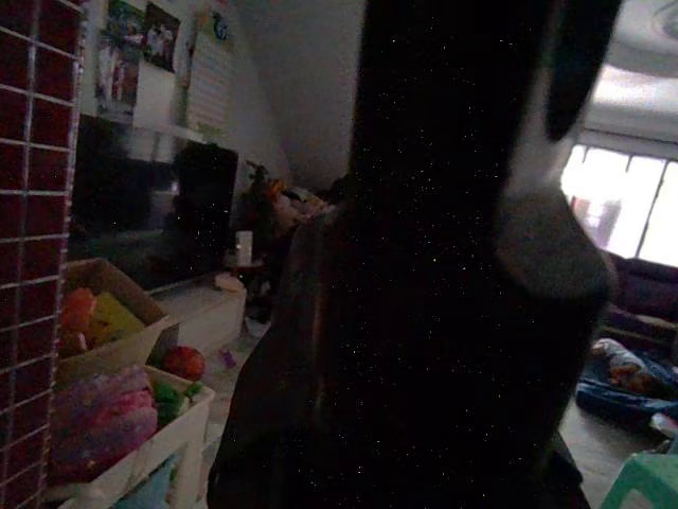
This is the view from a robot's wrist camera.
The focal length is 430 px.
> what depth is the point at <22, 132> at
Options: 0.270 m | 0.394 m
0.394 m
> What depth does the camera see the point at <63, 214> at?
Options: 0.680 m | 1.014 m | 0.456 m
0.456 m
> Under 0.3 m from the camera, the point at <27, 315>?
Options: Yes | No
No
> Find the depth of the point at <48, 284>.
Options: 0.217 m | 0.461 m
0.461 m
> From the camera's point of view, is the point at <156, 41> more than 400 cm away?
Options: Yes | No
No
